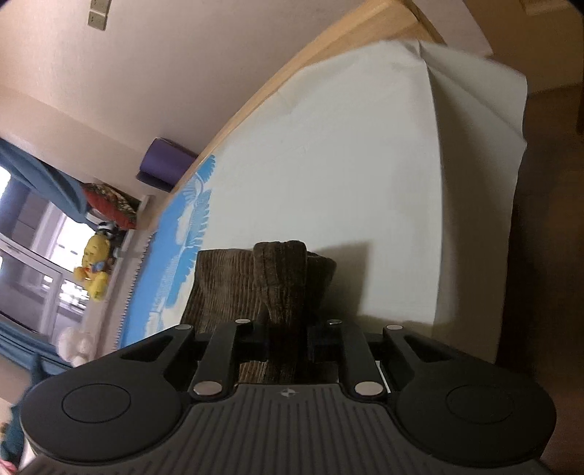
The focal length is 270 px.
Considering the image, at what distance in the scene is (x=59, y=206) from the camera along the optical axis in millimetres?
1531

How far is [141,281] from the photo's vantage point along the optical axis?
1044 mm

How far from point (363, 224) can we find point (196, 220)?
44.7cm

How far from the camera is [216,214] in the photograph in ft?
1.392

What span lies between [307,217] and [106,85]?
1293 millimetres

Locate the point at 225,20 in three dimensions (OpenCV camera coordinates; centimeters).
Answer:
(-18.4, -64.1, 56.6)

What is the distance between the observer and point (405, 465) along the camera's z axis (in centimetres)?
3.4

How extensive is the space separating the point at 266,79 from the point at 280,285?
86.0 centimetres

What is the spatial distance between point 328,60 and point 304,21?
470 millimetres

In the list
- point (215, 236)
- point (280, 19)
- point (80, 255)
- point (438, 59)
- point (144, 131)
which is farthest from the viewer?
point (80, 255)

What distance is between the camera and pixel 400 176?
143 mm

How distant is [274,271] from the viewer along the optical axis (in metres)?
0.120

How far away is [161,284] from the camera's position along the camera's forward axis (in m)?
0.623

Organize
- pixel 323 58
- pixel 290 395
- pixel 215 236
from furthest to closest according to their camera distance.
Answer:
pixel 215 236
pixel 323 58
pixel 290 395

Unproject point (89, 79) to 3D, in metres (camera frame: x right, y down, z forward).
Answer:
(-0.931, -0.773, 0.832)

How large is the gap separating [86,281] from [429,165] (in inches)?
69.05

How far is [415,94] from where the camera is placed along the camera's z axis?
14.9cm

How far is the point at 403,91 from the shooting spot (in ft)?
0.521

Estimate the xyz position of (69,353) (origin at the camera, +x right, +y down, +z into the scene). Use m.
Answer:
(-1.231, 0.604, 1.068)

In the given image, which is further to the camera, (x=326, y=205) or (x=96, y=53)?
(x=96, y=53)

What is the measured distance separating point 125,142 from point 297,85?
4.662 feet

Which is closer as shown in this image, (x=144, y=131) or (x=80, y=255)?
(x=144, y=131)

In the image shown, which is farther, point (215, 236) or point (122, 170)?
point (122, 170)
